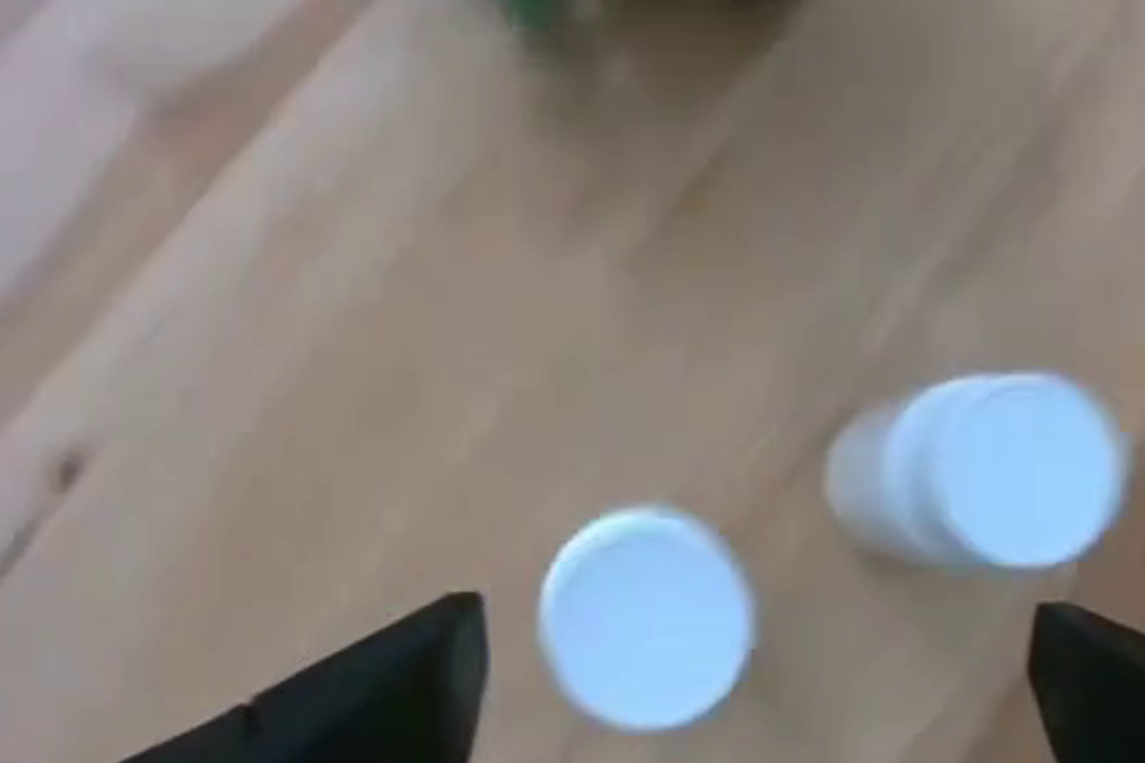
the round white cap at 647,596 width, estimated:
0.036 metres
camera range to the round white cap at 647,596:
0.148 metres
